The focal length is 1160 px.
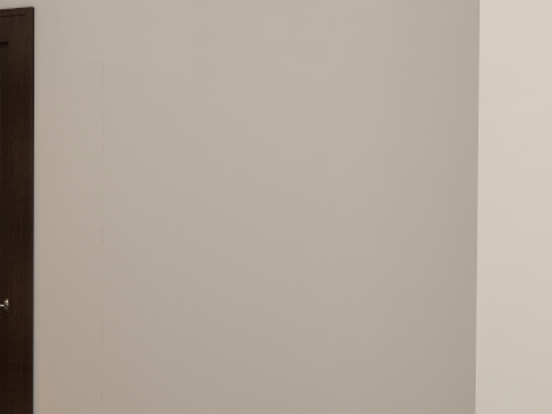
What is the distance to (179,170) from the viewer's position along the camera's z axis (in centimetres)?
503

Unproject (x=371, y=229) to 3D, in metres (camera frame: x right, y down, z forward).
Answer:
(0.37, 0.09, 4.66)

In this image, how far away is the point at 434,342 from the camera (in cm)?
457

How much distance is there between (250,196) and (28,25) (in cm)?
139

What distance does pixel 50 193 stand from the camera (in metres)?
5.32

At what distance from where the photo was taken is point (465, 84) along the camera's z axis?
4494 mm

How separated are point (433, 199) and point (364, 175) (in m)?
0.29

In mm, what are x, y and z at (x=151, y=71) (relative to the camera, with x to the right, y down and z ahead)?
(-547, -596, 5077)

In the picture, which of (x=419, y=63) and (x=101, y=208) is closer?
(x=419, y=63)

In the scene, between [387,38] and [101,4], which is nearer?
[387,38]

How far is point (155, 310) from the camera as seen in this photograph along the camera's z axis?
5.09m

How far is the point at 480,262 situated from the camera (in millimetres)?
3429

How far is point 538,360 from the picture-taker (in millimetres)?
3367

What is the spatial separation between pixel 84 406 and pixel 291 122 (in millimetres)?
1640

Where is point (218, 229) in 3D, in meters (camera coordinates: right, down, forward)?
(-0.25, 0.09, 4.95)

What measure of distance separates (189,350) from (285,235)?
2.23 feet

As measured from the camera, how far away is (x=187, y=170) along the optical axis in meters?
5.01

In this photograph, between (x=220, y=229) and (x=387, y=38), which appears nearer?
(x=387, y=38)

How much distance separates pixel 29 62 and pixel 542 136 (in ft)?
9.11

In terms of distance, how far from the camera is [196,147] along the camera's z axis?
4990 mm

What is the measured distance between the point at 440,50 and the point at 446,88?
0.49 feet
